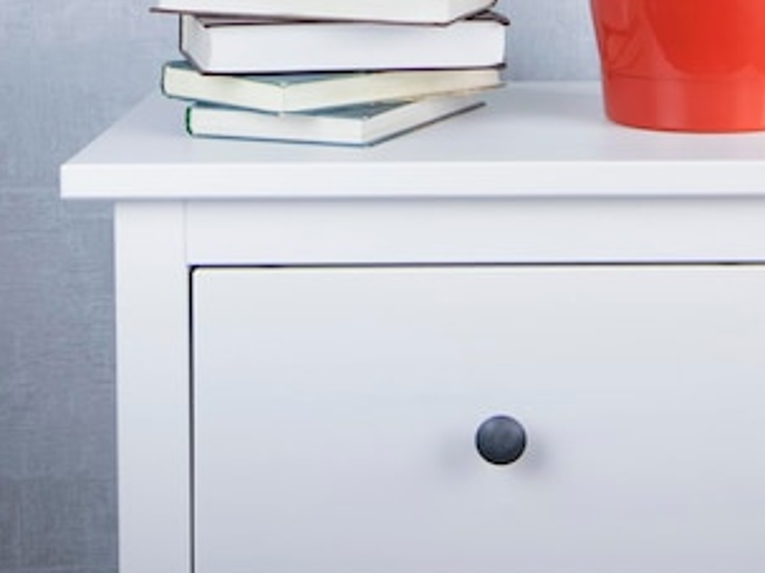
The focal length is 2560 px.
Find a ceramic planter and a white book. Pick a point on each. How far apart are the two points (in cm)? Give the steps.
Ceramic planter: pixel (705, 3), depth ≈ 145.8 cm
White book: pixel (319, 87), depth ≈ 144.2 cm
Difference across the image ≈ 22.4 cm
Depth difference = 145.8 − 144.2 = 1.6 cm
Straight-line distance = √(difference across the image² + depth difference²) = √(22.4² + 1.6²) = 22.5 cm
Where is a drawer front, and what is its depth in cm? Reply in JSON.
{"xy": [460, 357], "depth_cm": 139.8}
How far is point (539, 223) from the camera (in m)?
1.400
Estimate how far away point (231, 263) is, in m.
1.399
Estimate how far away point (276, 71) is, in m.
1.457
